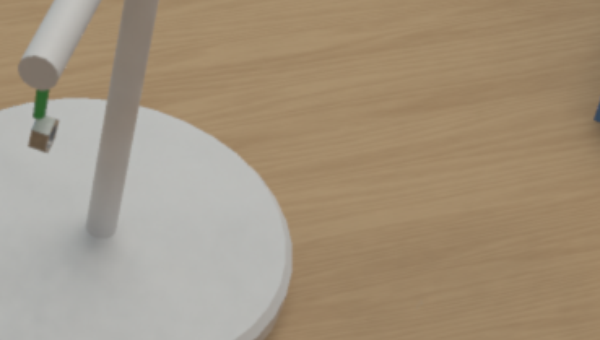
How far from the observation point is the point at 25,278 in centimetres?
79.5

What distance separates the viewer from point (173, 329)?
79.1 cm

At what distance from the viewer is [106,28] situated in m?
0.92

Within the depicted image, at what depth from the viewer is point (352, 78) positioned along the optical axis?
3.026ft

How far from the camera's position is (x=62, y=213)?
0.82 metres

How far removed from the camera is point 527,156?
908mm

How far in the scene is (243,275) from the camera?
81.5cm
